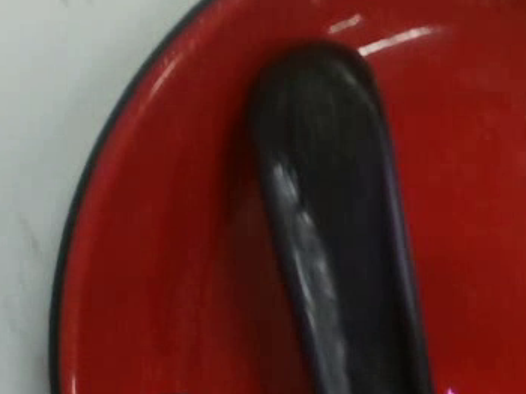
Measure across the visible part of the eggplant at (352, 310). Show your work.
Actual span ≈ 3.3 cm
Opposite edges: (299, 321), (417, 297)
Span in pixels = √((417 - 299)² + (321 - 297)²) = 120 px
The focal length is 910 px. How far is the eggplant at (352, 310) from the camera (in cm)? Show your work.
Distance from the camera = focal length × actual span / span in pixels = 910 × 3.3 / 120 = 25.0 cm
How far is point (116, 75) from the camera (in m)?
0.285
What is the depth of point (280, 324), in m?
0.267
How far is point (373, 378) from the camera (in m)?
0.246
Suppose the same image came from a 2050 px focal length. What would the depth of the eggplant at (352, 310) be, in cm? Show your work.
Distance from the camera = focal length × actual span / span in pixels = 2050 × 3.3 / 120 = 56.4 cm
